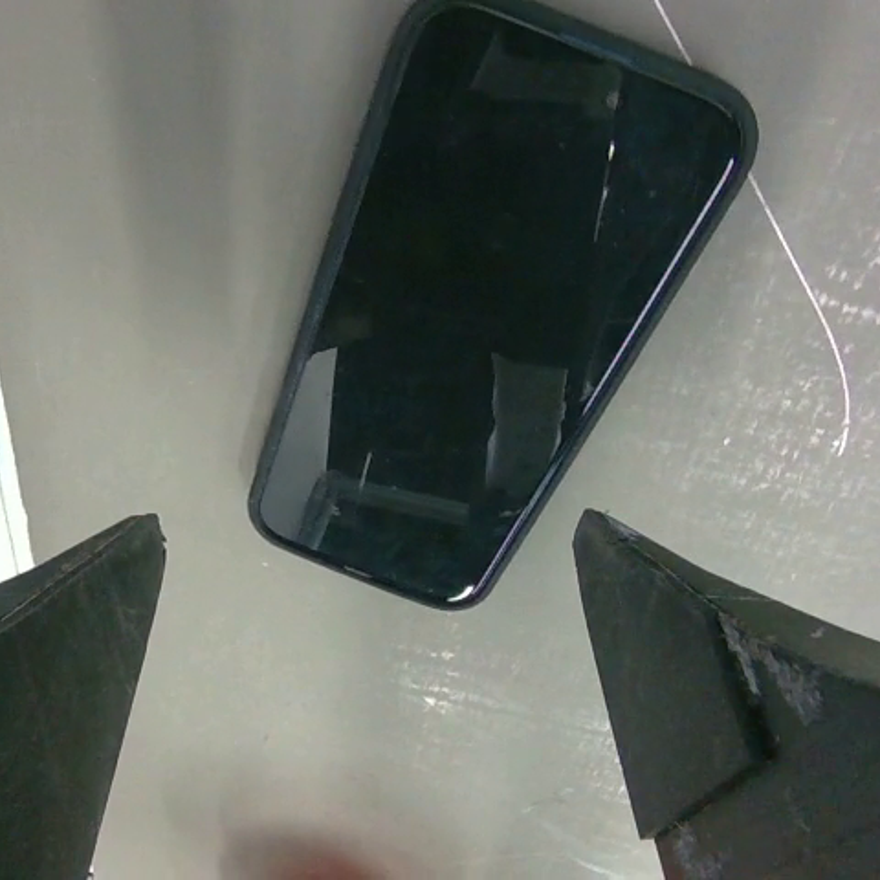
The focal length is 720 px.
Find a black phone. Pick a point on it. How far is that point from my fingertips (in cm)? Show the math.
Where the fingertips would meet: at (365, 533), depth ≈ 14.9 cm
Black phone: at (499, 294), depth ≈ 16.1 cm
Forward = object depth − fingertip depth = 16.1 − 14.9 = 1.2 cm
Right of the fingertips ≈ 3.0 cm
Down from the fingertips ≈ -5.2 cm
Distance = √(forward² + right² + down²) = √(1.2² + 3.0² + (-5.2)²) = 6.1 cm
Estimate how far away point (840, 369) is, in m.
0.166
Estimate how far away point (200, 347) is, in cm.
19.6
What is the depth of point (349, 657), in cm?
25.1
